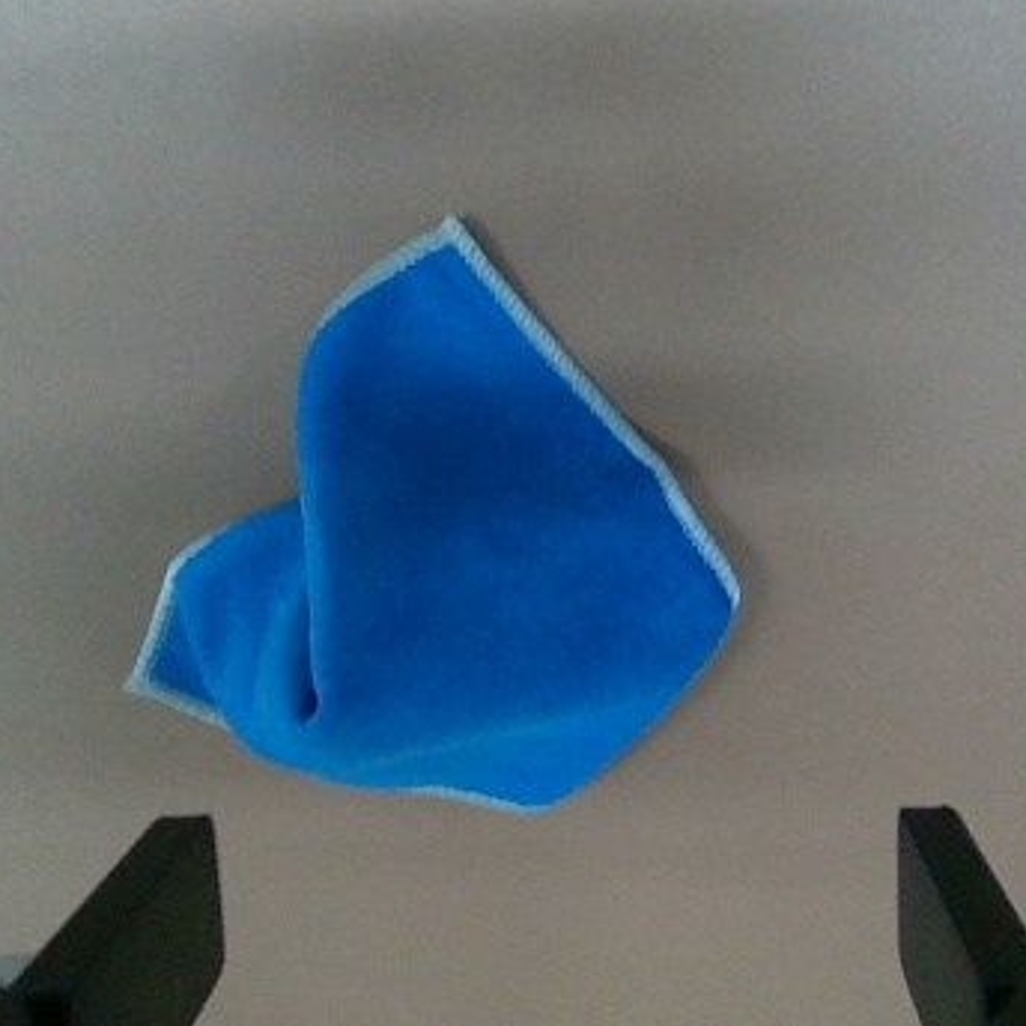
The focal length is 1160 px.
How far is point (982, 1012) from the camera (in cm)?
11.3
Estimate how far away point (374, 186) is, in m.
0.35
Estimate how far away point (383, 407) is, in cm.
34.8
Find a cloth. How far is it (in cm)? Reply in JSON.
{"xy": [490, 595], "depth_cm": 33.0}
